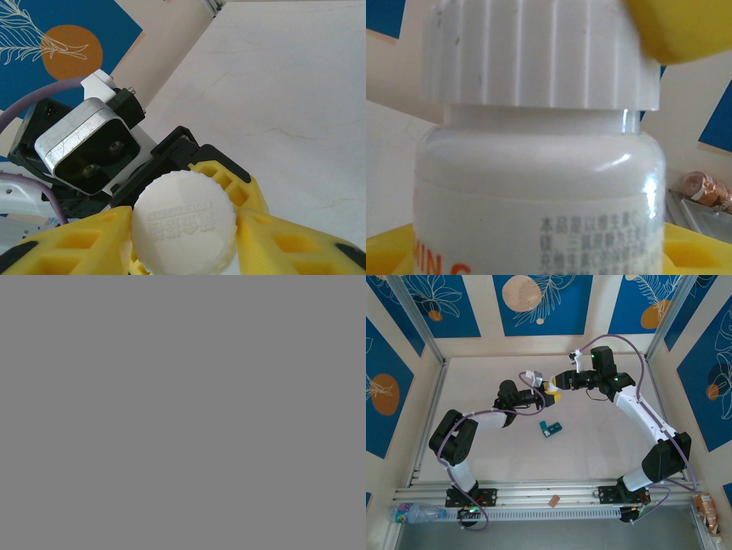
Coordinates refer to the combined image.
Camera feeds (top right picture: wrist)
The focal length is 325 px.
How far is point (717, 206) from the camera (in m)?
0.644
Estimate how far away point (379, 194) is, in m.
0.430
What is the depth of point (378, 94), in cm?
71.1
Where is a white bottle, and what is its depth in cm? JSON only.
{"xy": [533, 222], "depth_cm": 4.7}
